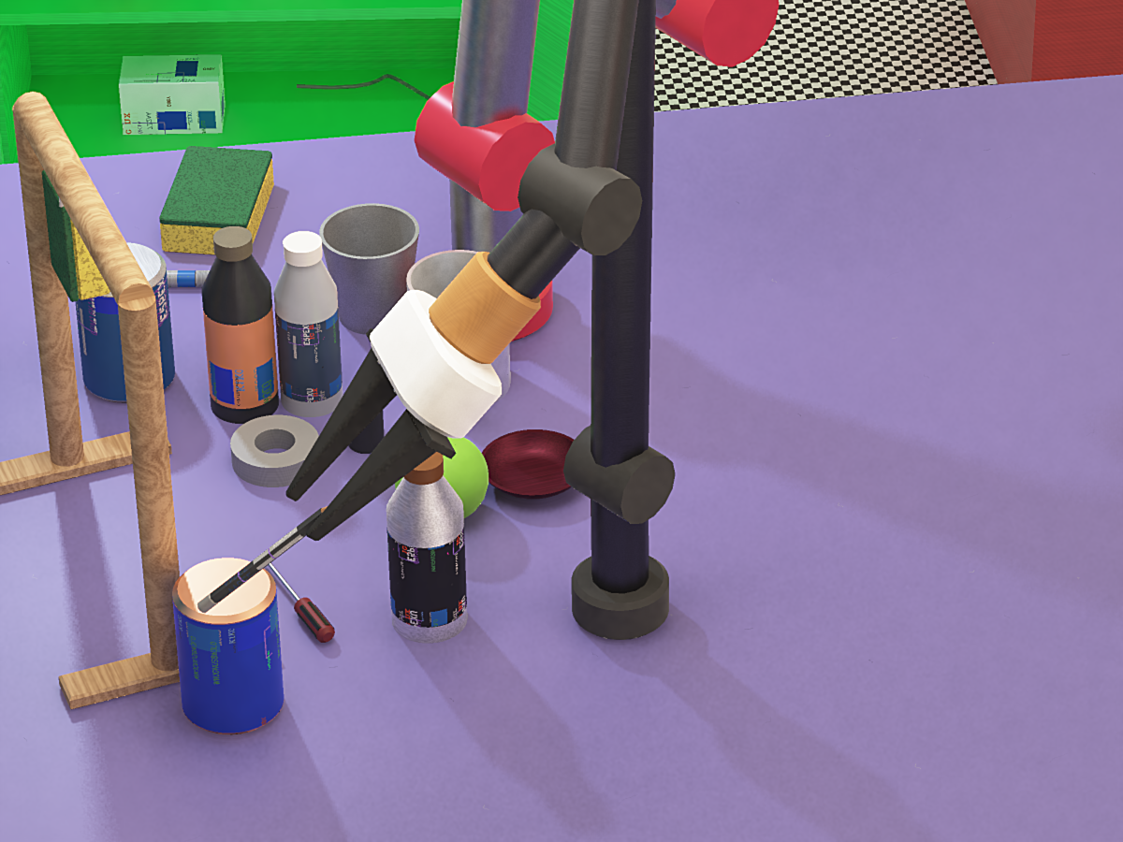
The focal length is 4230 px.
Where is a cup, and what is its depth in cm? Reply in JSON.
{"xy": [369, 260], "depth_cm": 338.6}
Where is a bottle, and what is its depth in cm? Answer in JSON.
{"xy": [427, 556], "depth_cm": 307.5}
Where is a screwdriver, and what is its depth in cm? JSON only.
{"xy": [309, 613], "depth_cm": 313.1}
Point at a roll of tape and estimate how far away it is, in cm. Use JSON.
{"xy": [269, 438], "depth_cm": 331.3}
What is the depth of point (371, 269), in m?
3.393
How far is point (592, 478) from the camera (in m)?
3.053
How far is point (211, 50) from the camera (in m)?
5.090
